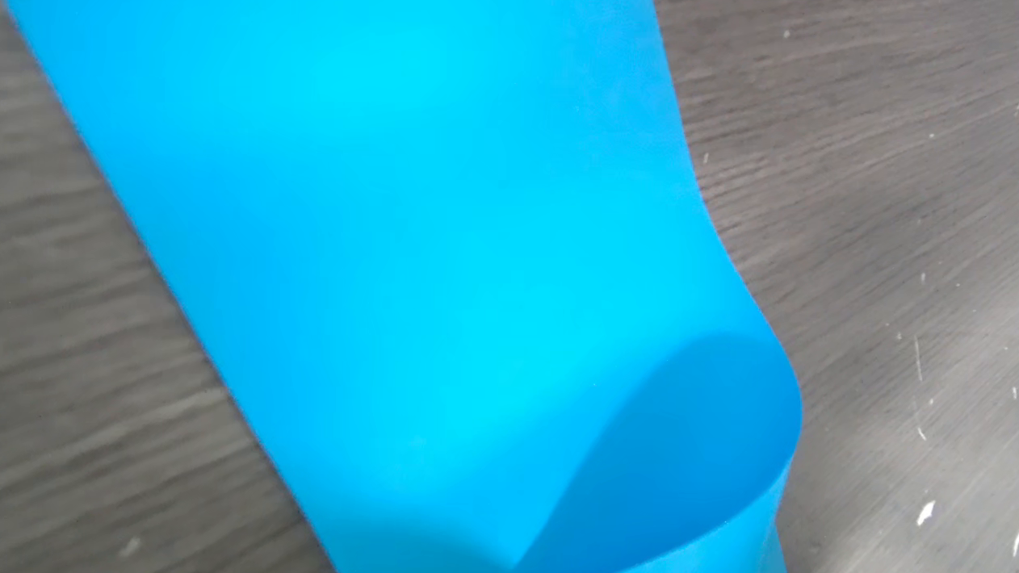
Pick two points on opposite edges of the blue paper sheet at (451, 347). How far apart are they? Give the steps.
True size ≈ 9.5 cm
Endpoints: (268, 453), (703, 204)
Apparent size = sqrt((703 - 268)^2 + (453 - 204)^2) = 501 px
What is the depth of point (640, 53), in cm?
10.6
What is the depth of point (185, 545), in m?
0.07
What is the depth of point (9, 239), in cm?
6.2
